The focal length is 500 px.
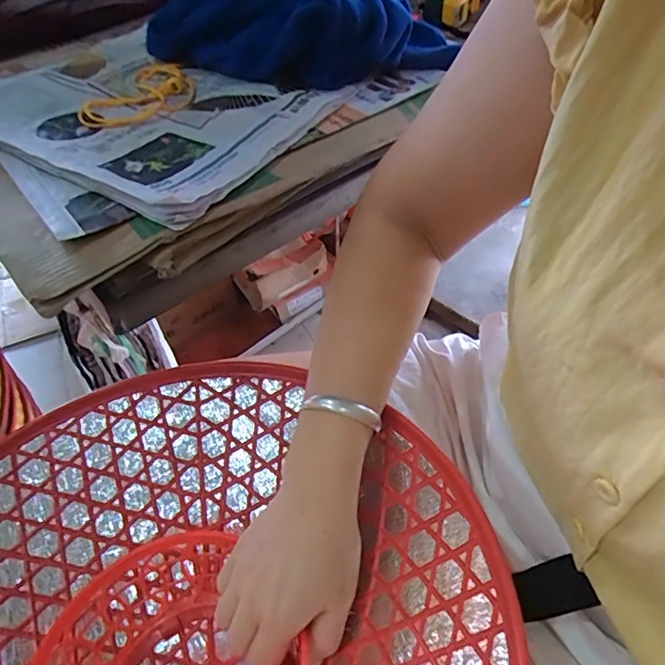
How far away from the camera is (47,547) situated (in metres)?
0.390

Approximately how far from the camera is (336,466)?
1.061ft

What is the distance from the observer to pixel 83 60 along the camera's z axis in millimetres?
494

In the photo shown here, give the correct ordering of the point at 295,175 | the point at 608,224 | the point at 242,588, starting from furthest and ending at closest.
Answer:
the point at 295,175 > the point at 242,588 > the point at 608,224

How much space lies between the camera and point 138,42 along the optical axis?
52.0 centimetres

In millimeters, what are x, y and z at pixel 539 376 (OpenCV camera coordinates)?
(103, 22, 252)

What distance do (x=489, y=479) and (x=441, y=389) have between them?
0.090 m

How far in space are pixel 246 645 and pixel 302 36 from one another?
1.475 ft

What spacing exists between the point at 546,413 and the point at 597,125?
13.7cm

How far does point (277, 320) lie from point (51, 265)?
835 millimetres

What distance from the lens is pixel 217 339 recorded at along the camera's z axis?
1031 mm

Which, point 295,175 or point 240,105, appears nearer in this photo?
point 295,175

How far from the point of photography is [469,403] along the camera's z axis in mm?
439

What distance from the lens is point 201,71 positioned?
18.33 inches

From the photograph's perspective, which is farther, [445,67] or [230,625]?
[445,67]

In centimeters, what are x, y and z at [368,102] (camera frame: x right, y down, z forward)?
(3.1, -19.6, 43.0)

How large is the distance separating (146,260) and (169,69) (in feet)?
0.801

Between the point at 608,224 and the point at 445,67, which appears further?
the point at 445,67

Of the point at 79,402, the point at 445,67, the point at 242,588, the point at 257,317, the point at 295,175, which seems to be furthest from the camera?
the point at 257,317

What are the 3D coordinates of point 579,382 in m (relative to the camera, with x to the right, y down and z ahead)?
(0.111, 0.023, 0.228)

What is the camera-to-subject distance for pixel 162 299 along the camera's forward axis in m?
0.345

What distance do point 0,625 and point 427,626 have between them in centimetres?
30.0

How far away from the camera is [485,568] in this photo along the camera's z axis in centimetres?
27.8
